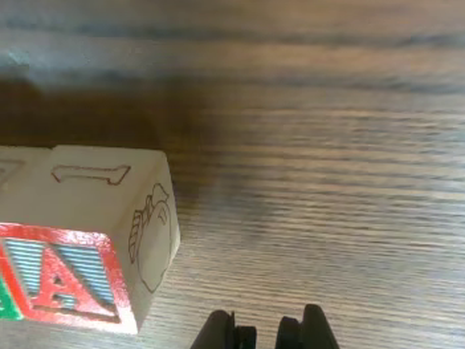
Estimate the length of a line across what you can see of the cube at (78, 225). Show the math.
True size ~ 4.1 cm
Endpoints: (72, 325), (84, 147)
Size in pixels = sqrt((84 - 72)**2 + (325 - 147)**2) = 178 px
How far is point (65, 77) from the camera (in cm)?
9.8
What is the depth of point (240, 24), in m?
0.084
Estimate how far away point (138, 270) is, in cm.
9.1
